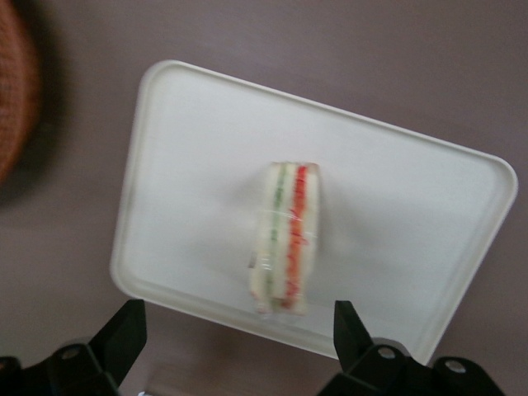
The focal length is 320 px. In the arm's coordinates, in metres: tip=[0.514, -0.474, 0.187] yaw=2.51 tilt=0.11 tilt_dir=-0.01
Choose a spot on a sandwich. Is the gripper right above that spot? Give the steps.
Sandwich: pixel (286, 239)
Where the gripper would land: (266, 223)
Error right in the image ≈ 0.019 m
Error up in the image ≈ -0.013 m
Image right, in the arm's axes = (cos(yaw), sin(yaw)) = (cos(2.51), sin(2.51)) = (-0.807, 0.590)
Image up, in the arm's axes = (-sin(yaw), cos(yaw)) = (-0.590, -0.807)
Move = error right × image right + error up × image up = 0.019 × (-0.807, 0.590) + (-0.013) × (-0.590, -0.807) = (-0.008, 0.022) m
New position = tip + move = (0.514, -0.474) + (-0.008, 0.022) = (0.506, -0.452) m
Length of the move = √((-0.008)² + 0.022²) = 0.023 m
Lined up (within 0.02 m)? 0.023 ≥ 0.02, so no
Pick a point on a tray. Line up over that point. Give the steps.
Tray: pixel (396, 199)
Where the gripper would land: (266, 223)
Error right in the image ≈ 0.130 m
Error up in the image ≈ 0.015 m
Image right, in the arm's axes = (cos(yaw), sin(yaw)) = (cos(2.51), sin(2.51)) = (-0.807, 0.590)
Image up, in the arm's axes = (-sin(yaw), cos(yaw)) = (-0.590, -0.807)
Move = error right × image right + error up × image up = 0.130 × (-0.807, 0.590) + 0.015 × (-0.590, -0.807) = (-0.114, 0.065) m
New position = tip + move = (0.514, -0.474) + (-0.114, 0.065) = (0.400, -0.409) m
Length of the move = √((-0.114)² + 0.065²) = 0.131 m
Already lined up (within 0.02 m)? 0.131 ≥ 0.02, so no
